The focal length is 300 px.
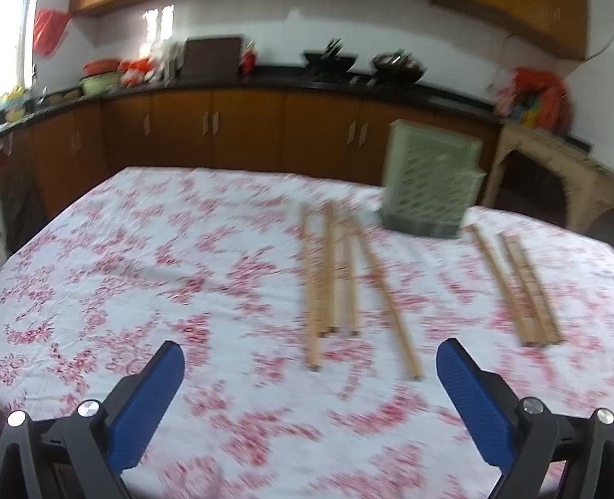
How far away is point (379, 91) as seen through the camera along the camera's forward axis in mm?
1360

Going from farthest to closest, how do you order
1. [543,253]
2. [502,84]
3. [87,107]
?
[502,84]
[87,107]
[543,253]

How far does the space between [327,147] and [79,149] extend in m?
1.407

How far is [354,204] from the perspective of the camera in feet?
1.562

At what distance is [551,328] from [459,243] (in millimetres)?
188

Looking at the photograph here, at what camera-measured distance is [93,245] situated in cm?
32.0

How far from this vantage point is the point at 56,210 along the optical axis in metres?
1.203

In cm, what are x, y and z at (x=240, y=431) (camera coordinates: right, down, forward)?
(-4.4, 11.9, 16.9)

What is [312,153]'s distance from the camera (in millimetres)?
1527

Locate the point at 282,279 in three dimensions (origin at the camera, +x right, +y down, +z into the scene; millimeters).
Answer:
(-25, 30, 307)

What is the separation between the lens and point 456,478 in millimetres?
142

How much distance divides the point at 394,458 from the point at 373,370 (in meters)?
0.075

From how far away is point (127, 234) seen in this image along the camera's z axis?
0.348 m

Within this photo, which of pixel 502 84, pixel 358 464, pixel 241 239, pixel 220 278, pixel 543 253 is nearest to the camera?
pixel 358 464

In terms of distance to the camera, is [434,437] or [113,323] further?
[113,323]

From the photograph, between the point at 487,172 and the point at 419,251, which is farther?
the point at 487,172

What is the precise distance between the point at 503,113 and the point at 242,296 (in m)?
2.226

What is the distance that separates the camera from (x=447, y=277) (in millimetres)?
333

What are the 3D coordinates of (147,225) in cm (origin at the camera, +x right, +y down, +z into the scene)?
(-21.6, -3.4, 37.0)

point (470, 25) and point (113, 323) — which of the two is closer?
point (113, 323)

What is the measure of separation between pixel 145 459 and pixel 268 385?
0.347ft

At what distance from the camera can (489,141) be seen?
4.496 feet

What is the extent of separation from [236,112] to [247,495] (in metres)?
1.584
